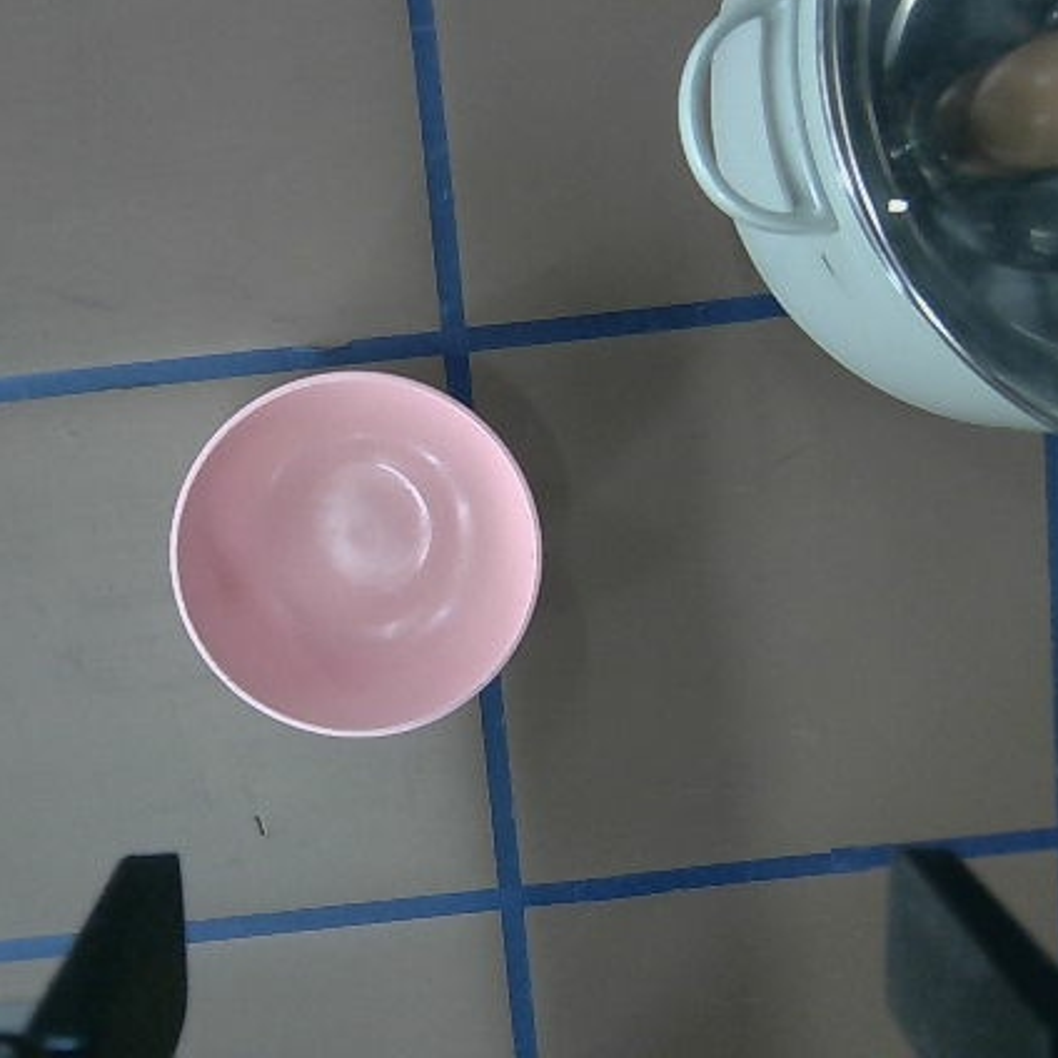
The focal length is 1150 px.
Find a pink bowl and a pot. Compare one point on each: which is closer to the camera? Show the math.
Pink bowl: pixel (358, 540), depth ≈ 46.1 cm
Pot: pixel (857, 165), depth ≈ 32.2 cm
Depths: 32.2 < 46.1
Closer to the camera: pot
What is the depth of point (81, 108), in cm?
44.8
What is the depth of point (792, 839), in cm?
48.8
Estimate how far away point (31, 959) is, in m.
0.493
